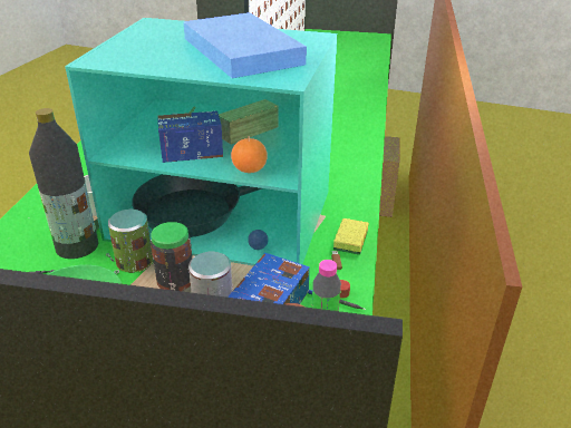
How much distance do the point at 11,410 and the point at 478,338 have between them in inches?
25.62

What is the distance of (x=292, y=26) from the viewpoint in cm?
164.6

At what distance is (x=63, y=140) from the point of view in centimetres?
107.1

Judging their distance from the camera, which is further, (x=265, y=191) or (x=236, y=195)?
(x=265, y=191)

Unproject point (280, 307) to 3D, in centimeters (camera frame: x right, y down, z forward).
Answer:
(-0.4, 8.3, 51.3)

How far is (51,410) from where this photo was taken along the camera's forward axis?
0.640 m

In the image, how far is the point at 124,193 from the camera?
51.01 inches

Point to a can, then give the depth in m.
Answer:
(131, 241), 1.109 m

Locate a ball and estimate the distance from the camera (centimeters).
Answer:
[258, 239], 118.3 centimeters

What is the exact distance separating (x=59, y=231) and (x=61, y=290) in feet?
2.202

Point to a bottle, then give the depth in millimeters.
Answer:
(327, 287), 979 millimeters

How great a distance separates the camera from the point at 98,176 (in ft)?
3.864

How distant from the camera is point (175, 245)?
104.8 cm

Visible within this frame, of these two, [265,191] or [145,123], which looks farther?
[265,191]

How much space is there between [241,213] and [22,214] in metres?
0.501

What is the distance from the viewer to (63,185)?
109.6cm

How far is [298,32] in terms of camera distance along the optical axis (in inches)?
46.95

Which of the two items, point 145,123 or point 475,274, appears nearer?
point 475,274

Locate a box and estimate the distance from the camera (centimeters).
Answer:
(244, 45), 101.8 centimeters

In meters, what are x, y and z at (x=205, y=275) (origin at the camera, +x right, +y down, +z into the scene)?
(-0.136, 0.106, 0.985)

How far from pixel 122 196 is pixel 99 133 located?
0.181m
